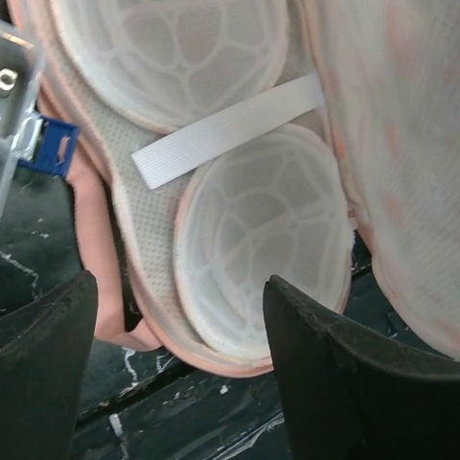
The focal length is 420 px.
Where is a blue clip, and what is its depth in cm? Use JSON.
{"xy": [58, 133], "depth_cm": 19.8}
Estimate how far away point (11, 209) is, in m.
0.213
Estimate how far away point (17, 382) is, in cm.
8.0
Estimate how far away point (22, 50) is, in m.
0.188
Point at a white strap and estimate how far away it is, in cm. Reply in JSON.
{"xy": [218, 133], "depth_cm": 23.8}
